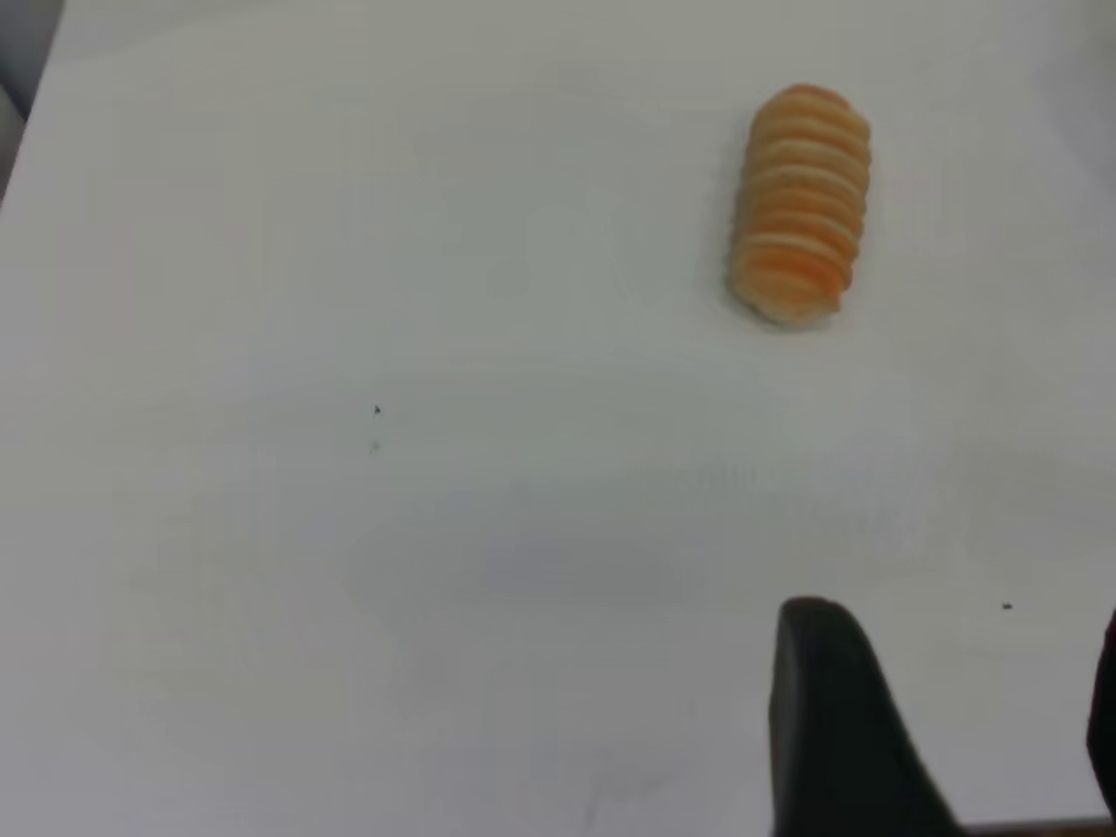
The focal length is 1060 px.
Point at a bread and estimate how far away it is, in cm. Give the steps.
Pixel: (799, 213)
Edge pixels: (741, 195), (862, 215)
Apparent size = sqrt((862 - 741)^2 + (215 - 195)^2) = 123 px
Actual size ≈ 6.1 cm
Distance = focal length * actual size / apparent size = 1060 * 6.1 / 123 = 52.6 cm
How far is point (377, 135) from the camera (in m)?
0.61
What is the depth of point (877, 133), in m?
0.60
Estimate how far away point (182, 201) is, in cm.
58.2
